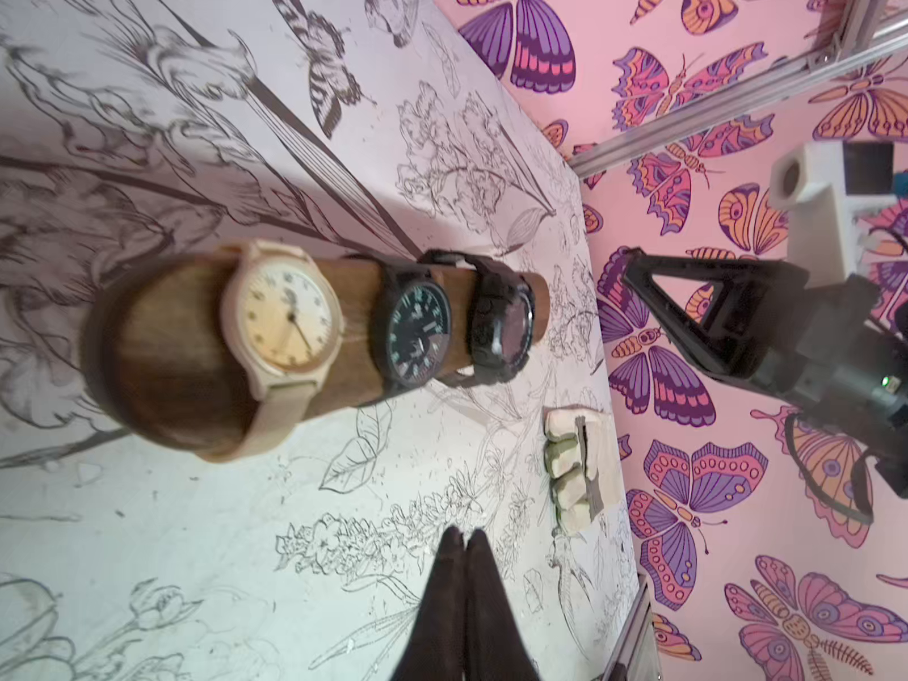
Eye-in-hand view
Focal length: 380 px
Q: Counting pixel columns from the left edge, does the black sport watch at 501,327 sit in a higher-numbered column than the beige watch at 283,321? Format: JSON
A: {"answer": "yes"}
Q: Sweeping the black sport watch at 501,327 closer to the beige watch at 283,321: fingers go on which side of the black sport watch at 501,327, right or left, in the camera view? Format: JSON
A: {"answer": "right"}
